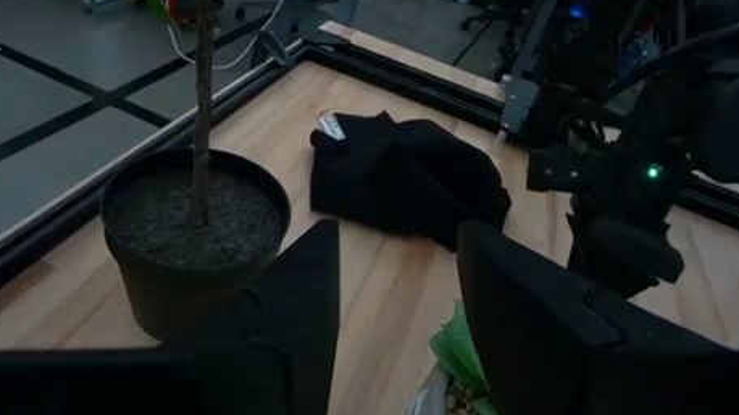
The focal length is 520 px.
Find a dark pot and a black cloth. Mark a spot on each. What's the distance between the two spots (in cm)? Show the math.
Dark pot: pixel (176, 293), depth ≈ 31.1 cm
Black cloth: pixel (402, 178), depth ≈ 50.8 cm
Gap in the image plane ≈ 16.5 cm
Depth gap = 50.8 − 31.1 = 19.7 cm
Distance = √(gap in the image plane² + depth gap²) = √(16.5² + 19.7²) = 25.7 cm
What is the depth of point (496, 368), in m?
0.09
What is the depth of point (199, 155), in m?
0.32
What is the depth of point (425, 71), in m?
0.84
